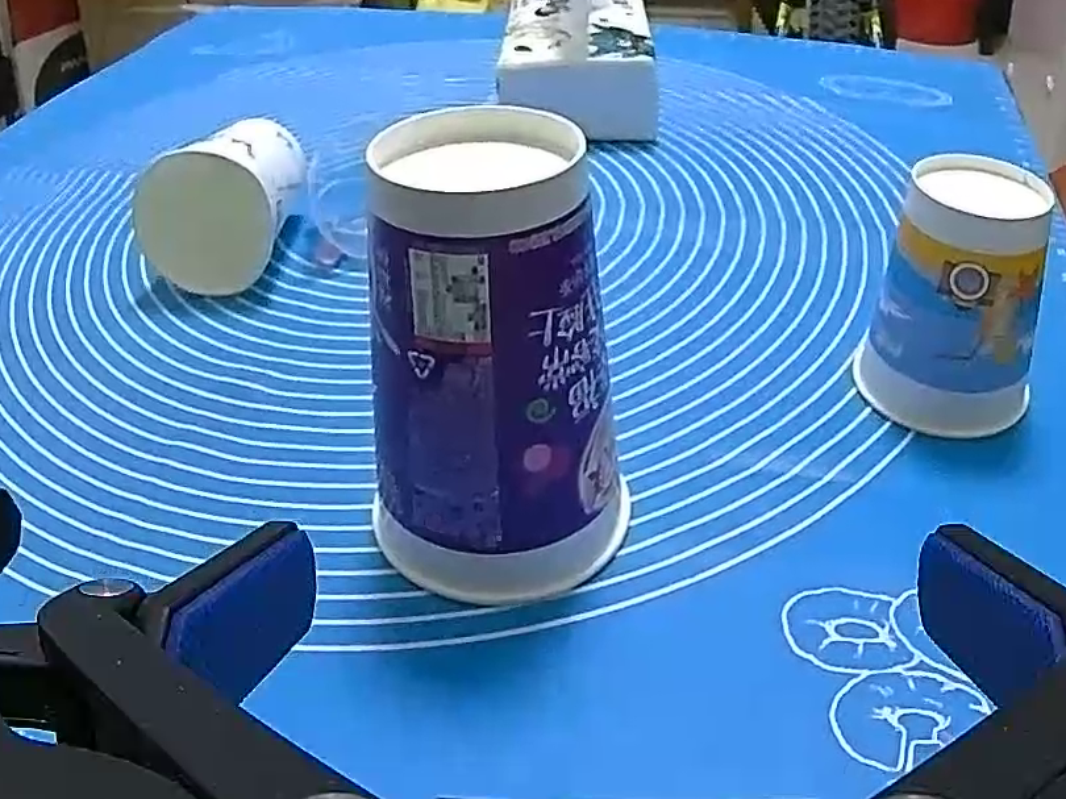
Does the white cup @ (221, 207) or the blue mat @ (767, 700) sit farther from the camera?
the white cup
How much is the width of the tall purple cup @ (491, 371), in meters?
0.061m
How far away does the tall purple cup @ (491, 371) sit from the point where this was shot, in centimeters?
24.1cm
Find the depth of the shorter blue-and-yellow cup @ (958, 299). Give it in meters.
0.319m
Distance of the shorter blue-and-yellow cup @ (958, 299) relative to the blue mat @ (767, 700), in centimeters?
14.9cm
